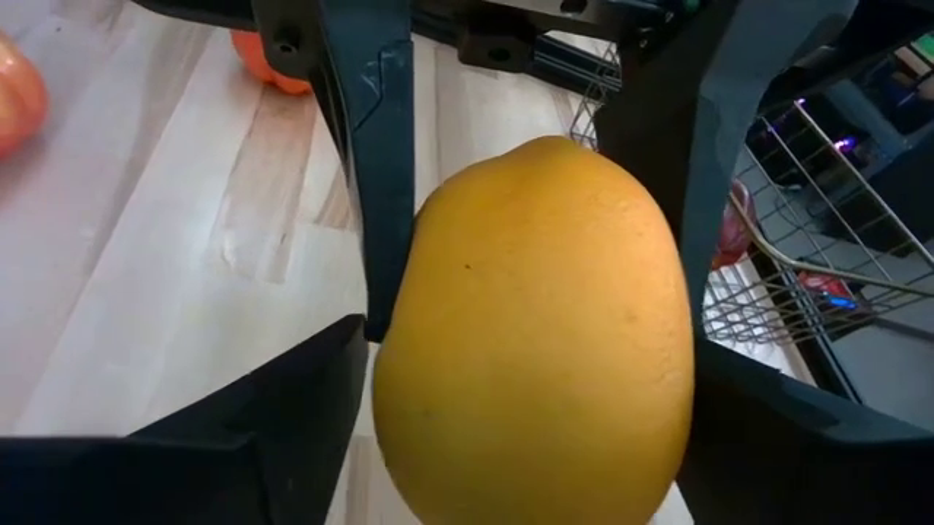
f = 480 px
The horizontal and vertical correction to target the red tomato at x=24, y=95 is 0.221 m left and 0.050 m up.
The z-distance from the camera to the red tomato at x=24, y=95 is 0.225 m.
